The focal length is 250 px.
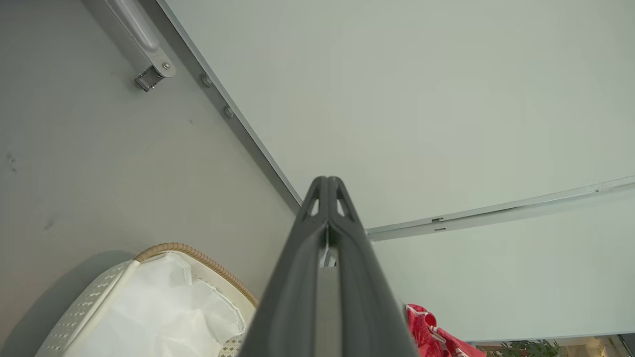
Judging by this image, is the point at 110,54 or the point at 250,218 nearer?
the point at 110,54

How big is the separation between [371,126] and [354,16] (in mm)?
259

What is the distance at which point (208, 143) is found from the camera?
0.706 m

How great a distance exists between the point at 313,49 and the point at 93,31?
466 millimetres

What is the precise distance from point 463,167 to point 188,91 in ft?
2.664

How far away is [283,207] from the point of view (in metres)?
0.925

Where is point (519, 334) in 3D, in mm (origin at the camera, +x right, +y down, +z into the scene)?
(1033, 797, 1165)

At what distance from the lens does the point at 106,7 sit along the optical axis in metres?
0.539

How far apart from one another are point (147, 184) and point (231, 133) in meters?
0.337

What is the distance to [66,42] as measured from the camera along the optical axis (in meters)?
0.451

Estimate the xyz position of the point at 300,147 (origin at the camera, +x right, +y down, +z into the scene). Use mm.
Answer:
(-50, -91, 745)

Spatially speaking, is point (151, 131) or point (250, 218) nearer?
point (151, 131)

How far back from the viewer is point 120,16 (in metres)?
0.476

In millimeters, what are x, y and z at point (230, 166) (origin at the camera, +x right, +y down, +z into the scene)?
(-262, -36, 755)

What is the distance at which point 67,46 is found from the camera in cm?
45.2

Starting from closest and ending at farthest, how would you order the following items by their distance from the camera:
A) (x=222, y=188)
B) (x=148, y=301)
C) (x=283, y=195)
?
(x=148, y=301) → (x=222, y=188) → (x=283, y=195)

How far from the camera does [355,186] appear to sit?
0.799 meters

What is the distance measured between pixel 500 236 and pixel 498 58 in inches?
24.03

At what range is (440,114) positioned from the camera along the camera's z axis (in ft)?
2.070

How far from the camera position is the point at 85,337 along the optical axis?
0.847 ft

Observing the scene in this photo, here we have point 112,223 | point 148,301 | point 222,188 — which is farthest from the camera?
point 222,188

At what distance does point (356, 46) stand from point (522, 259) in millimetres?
962

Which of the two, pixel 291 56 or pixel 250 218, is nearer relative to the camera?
pixel 291 56
